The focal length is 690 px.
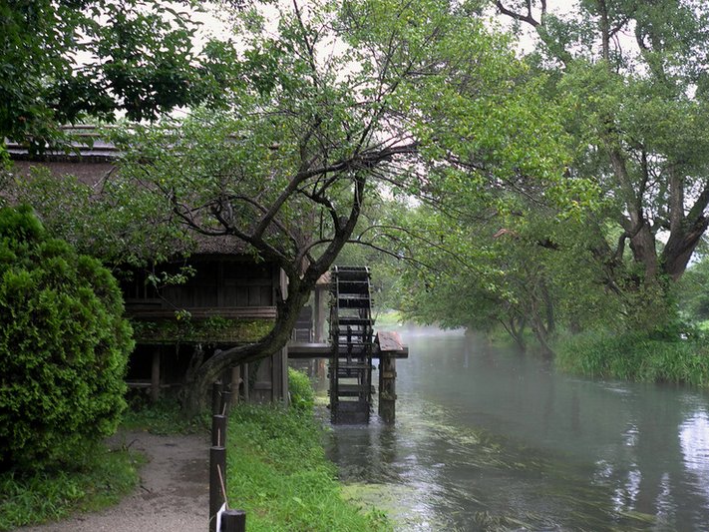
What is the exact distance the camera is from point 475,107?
7.27 meters

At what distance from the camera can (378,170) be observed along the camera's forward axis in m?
8.60

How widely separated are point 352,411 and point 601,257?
10.3m

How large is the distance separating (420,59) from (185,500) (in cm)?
542

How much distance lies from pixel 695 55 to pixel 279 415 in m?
15.7

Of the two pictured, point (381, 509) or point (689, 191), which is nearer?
point (381, 509)

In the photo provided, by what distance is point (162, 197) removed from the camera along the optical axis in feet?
28.5

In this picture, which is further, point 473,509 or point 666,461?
point 666,461

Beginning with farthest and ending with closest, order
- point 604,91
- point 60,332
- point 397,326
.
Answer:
point 397,326 → point 604,91 → point 60,332

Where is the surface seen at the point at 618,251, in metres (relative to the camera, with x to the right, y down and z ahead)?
(8.30, -0.47, 21.52)

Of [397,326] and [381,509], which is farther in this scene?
[397,326]

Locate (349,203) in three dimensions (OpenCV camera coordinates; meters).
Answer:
(-0.07, -0.92, 10.08)

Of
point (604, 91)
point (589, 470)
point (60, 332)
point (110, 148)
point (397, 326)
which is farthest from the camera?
point (397, 326)

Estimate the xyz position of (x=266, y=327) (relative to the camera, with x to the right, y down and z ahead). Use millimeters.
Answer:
(-1451, 1023, 11430)

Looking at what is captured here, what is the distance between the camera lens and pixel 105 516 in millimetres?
6081

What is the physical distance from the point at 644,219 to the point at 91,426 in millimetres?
18614

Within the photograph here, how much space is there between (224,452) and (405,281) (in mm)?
6537

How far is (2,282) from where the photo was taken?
604cm

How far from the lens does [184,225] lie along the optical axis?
10.8m

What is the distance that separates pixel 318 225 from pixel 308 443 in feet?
11.9

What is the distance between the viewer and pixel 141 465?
7.87 m

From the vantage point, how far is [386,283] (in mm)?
41163

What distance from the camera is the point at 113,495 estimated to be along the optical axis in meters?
6.53
